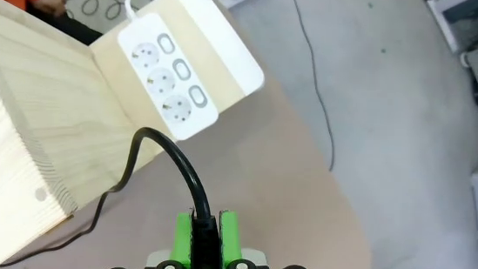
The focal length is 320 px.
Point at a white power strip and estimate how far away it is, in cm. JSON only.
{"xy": [180, 98], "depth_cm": 40.6}
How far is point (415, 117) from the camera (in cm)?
135.8
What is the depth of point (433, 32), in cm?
132.1
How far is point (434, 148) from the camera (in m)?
1.362
